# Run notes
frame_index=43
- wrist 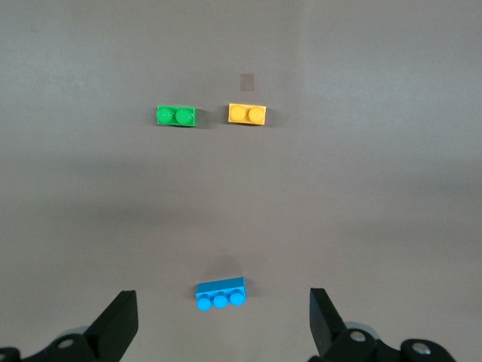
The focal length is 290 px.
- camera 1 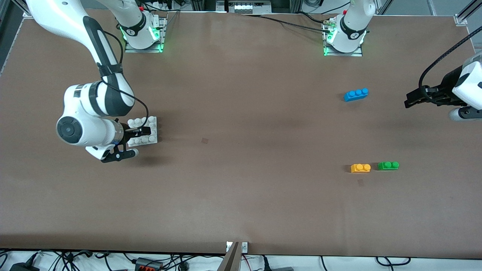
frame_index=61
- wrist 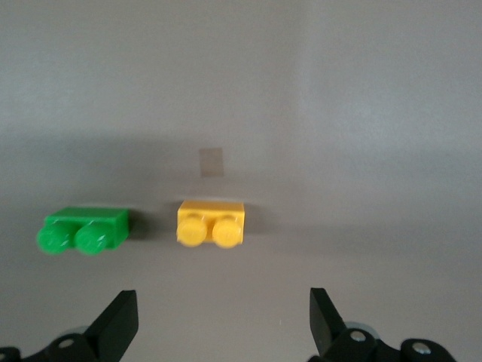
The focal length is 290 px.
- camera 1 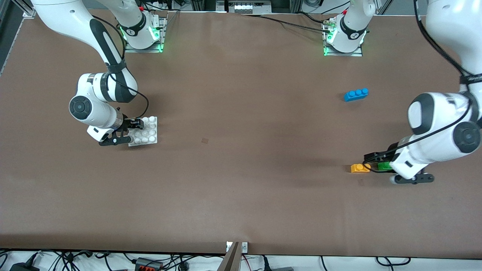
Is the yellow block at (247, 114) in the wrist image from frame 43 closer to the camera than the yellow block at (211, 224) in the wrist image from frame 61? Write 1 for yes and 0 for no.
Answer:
0
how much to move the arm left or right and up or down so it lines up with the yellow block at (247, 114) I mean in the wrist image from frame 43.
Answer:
0.6 inches to the right, then 5.9 inches up.
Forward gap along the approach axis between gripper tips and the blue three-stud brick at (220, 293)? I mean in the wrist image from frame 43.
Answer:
15.3 inches.
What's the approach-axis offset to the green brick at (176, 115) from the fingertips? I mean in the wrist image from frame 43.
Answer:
13.2 inches.
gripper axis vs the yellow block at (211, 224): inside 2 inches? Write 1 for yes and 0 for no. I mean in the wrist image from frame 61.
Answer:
1
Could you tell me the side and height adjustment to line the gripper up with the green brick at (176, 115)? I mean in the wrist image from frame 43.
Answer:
4.0 inches to the left, then 5.8 inches up.
